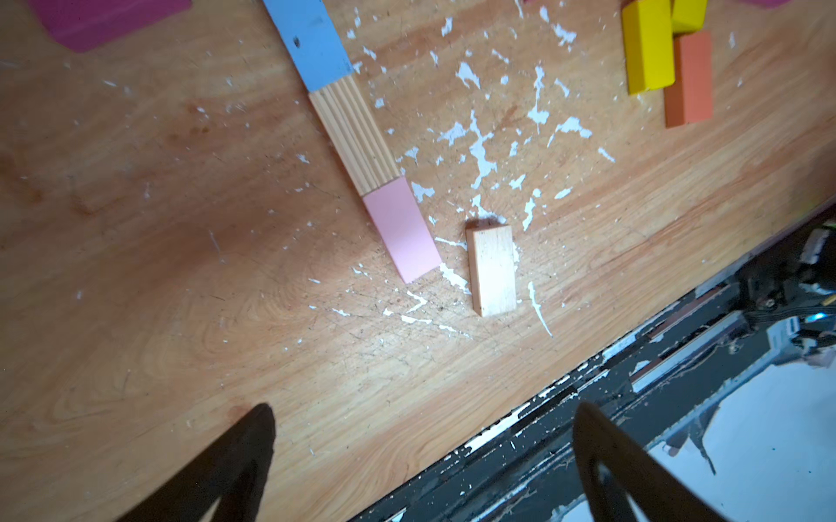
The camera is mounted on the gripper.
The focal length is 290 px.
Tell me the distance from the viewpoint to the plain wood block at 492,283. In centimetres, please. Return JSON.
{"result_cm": 21}

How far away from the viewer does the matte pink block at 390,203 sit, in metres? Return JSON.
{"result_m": 0.18}

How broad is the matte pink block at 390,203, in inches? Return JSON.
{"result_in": 1}

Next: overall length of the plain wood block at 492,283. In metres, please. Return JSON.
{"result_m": 0.06}

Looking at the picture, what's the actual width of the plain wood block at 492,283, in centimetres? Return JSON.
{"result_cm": 3}

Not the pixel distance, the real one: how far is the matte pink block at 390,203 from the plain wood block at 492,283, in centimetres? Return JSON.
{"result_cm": 9}

